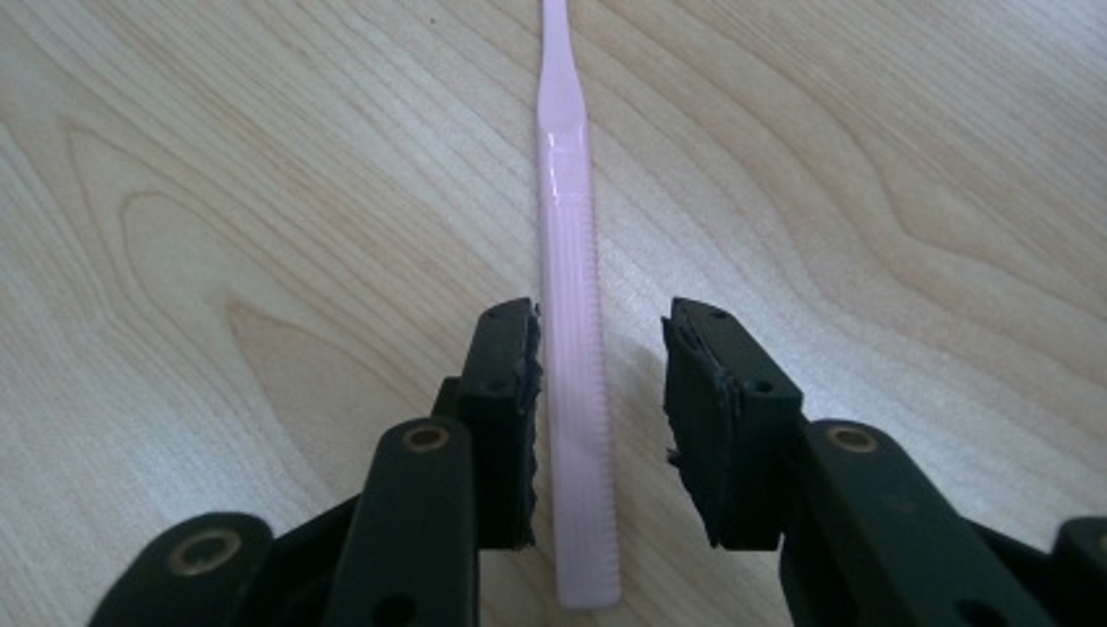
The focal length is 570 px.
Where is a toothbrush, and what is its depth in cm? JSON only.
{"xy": [586, 536], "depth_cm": 11.9}
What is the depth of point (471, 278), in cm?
13.5
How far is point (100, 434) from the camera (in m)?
0.132
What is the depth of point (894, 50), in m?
0.141
